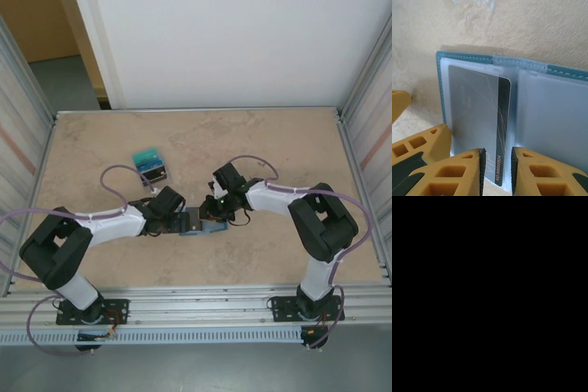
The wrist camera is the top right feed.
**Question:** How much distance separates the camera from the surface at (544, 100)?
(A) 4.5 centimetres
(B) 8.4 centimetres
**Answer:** B

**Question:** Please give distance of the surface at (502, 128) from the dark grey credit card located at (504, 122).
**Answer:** 0.5 centimetres

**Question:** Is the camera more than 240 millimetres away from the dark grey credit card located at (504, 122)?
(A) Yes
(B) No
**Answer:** B

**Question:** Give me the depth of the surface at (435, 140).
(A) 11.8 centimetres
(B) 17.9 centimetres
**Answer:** A

